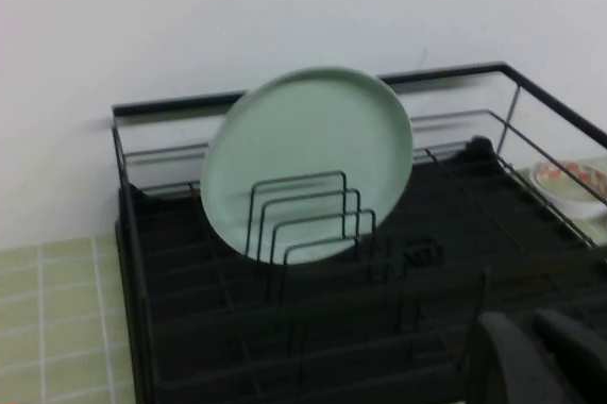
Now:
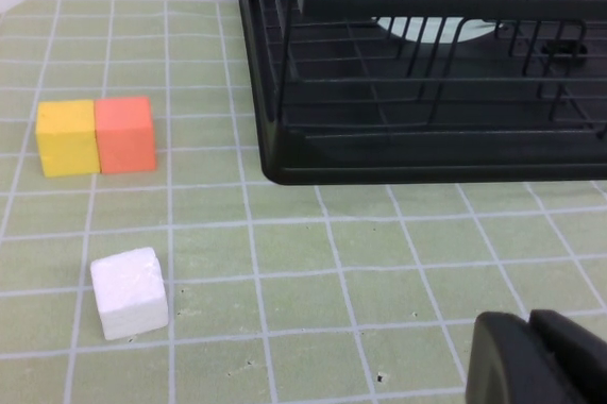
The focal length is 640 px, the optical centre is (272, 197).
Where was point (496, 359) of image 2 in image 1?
on the gripper
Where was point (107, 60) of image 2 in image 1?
out of view
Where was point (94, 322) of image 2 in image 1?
out of view
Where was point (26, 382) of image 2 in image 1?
out of view
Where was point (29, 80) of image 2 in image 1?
out of view
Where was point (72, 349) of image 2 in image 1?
out of view
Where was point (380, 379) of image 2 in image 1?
out of view
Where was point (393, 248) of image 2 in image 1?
out of view
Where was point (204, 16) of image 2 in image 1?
[80, 258]
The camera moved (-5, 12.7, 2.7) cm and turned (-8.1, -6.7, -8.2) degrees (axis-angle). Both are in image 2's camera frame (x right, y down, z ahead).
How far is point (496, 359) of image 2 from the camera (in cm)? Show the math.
Same point in image 1: it moves with the camera, so can't triangulate
Depth ≈ 9.7 cm
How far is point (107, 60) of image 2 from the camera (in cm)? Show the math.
Same point in image 1: out of view, so can't triangulate
Depth ≈ 57.1 cm
